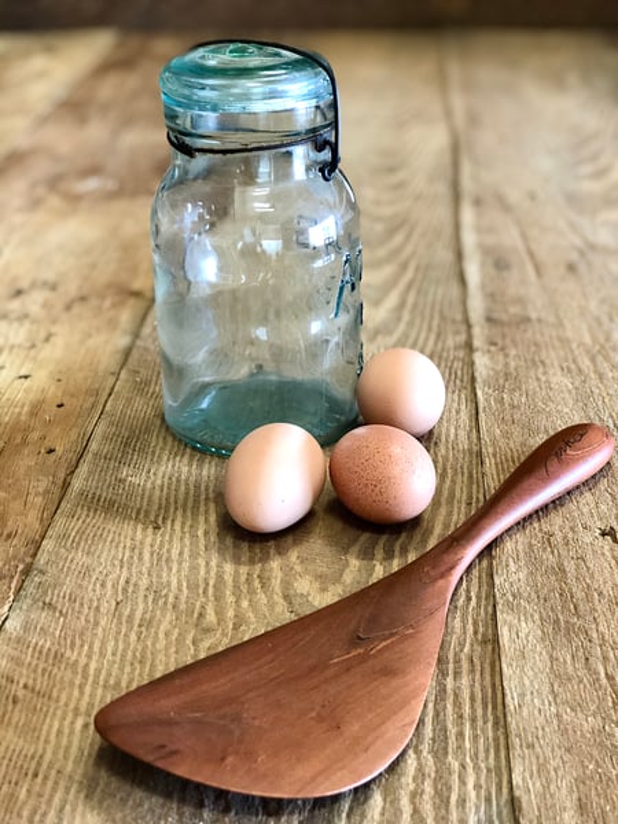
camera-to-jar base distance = 715 millimeters
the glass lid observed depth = 620 millimeters
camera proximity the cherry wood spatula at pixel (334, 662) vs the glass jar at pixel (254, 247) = the cherry wood spatula
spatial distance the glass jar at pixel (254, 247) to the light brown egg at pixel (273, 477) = 138 millimeters
